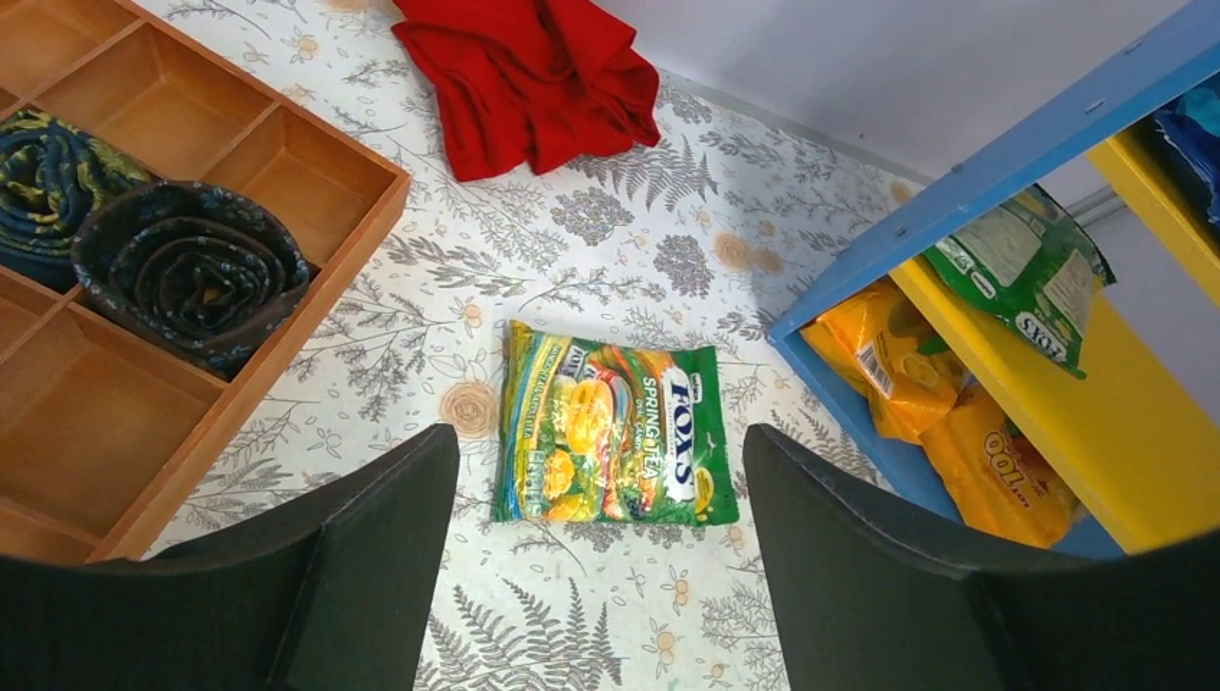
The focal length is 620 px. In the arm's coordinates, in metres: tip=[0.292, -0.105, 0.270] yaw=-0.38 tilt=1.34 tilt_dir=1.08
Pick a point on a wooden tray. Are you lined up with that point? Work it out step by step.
Wooden tray: pixel (87, 418)
Spot straight below the gripper: (422, 553)
Error right in the picture ≈ -0.178 m
Error up in the picture ≈ 0.057 m
Picture right, in the arm's axes = (cos(yaw), sin(yaw)) = (cos(-0.38), sin(-0.38)) = (0.929, -0.371)
Picture up, in the arm's axes = (-sin(yaw), cos(yaw)) = (0.371, 0.929)
Move = error right × picture right + error up × picture up = -0.178 × (0.929, -0.371) + 0.057 × (0.371, 0.929) = (-0.144, 0.119) m
Target = tip + move = (0.292, -0.105) + (-0.144, 0.119) = (0.148, 0.014) m
Distance to move = √((-0.144)² + 0.119²) = 0.187 m
Lined up (within 0.02 m)? 0.187 ≥ 0.02, so no
